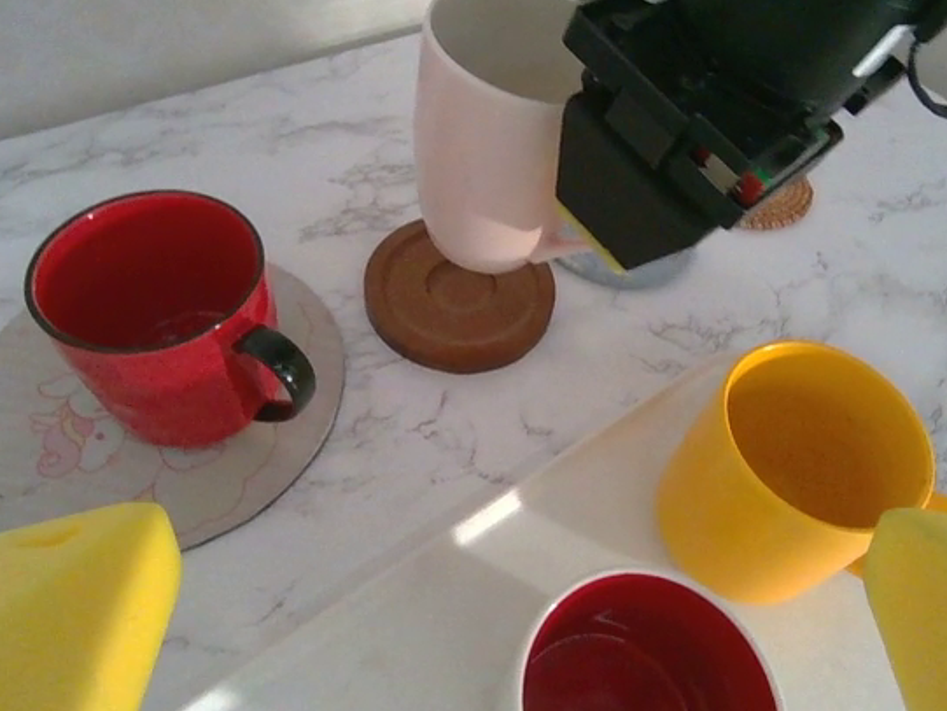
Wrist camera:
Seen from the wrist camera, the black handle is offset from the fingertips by 102 millimeters to the left.
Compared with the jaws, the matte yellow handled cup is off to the right.
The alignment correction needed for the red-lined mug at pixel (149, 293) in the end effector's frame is 181 millimeters to the left and 74 millimeters down.
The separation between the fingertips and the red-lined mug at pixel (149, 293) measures 297 millimeters.
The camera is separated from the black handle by 267 millimeters.
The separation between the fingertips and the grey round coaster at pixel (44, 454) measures 306 millimeters.
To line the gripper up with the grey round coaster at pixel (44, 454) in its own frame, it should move 219 millimeters to the left and 130 millimeters down.
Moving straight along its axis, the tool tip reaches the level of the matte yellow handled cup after 187 millimeters.
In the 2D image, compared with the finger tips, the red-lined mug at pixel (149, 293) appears higher.
